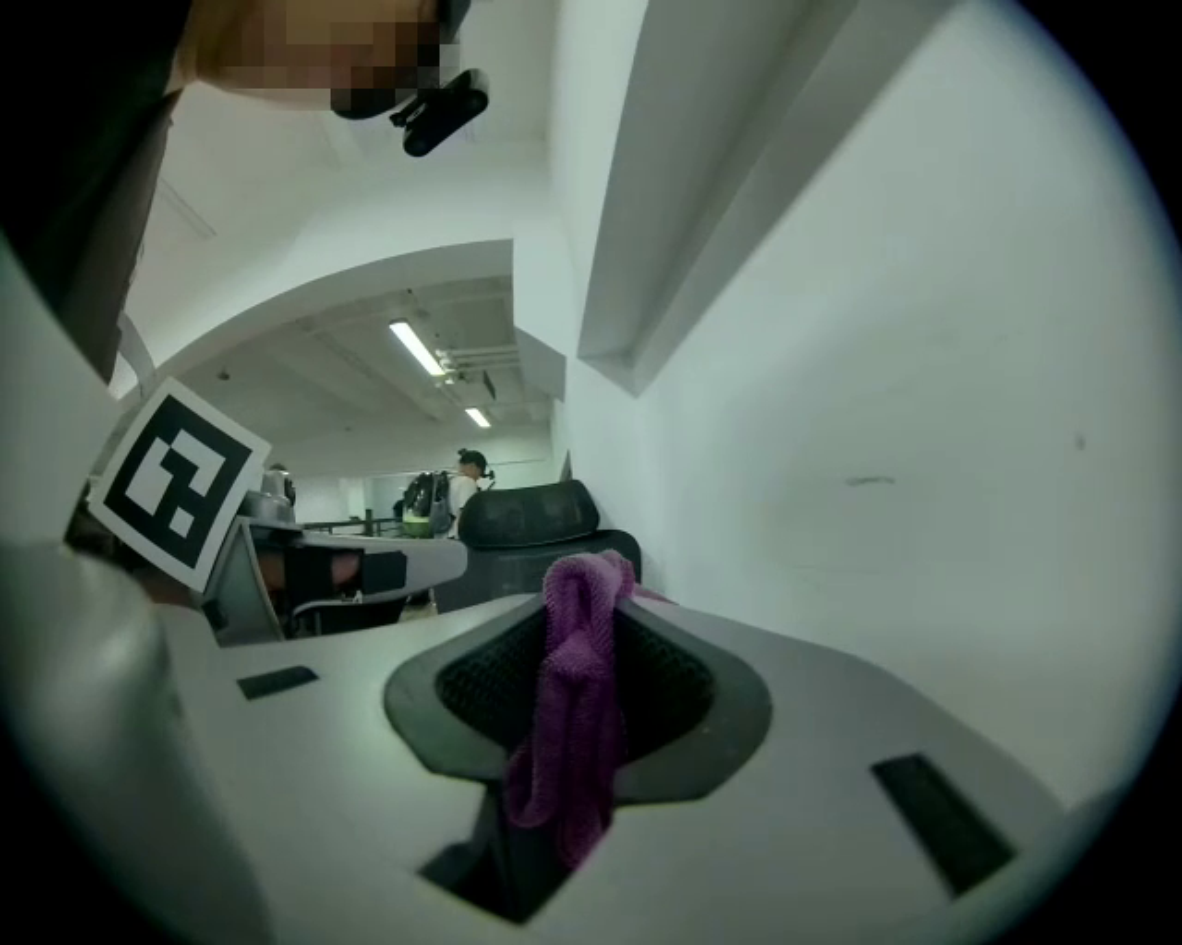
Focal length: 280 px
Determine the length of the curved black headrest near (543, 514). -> My estimate is 0.378 metres.
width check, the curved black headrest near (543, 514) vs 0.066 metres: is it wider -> Yes.
